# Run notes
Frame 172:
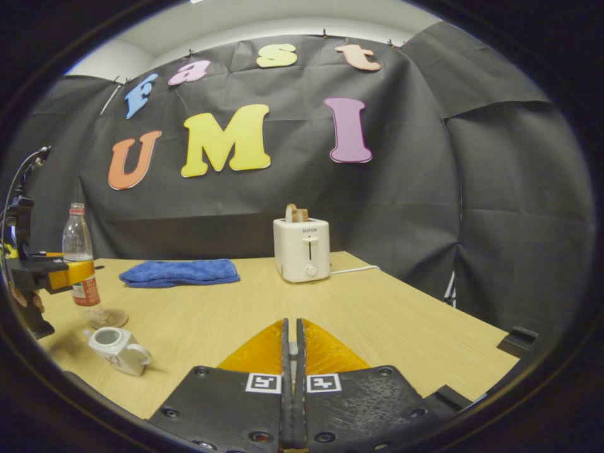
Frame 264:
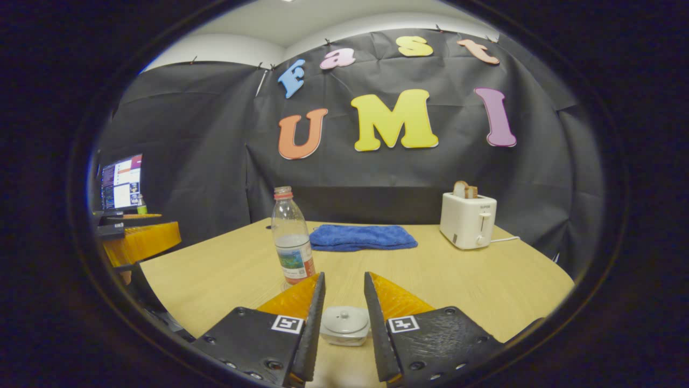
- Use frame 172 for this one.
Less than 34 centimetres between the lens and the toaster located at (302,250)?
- no
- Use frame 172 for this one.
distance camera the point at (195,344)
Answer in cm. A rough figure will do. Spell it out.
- twenty-four centimetres
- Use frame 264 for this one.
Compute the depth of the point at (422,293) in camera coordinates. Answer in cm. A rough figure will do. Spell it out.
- twenty-nine centimetres
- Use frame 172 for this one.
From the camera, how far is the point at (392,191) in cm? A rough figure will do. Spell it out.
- seventy centimetres
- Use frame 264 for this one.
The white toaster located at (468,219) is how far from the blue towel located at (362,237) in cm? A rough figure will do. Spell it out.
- thirty-four centimetres
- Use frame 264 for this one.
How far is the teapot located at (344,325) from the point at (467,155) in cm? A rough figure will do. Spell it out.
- seventy-five centimetres
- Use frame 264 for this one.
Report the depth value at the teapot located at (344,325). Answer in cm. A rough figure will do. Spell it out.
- sixteen centimetres
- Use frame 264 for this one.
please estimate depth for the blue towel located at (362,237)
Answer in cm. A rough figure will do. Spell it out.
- fifty-seven centimetres
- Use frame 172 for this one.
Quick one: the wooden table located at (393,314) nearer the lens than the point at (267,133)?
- yes
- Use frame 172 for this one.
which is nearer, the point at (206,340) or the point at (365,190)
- the point at (206,340)
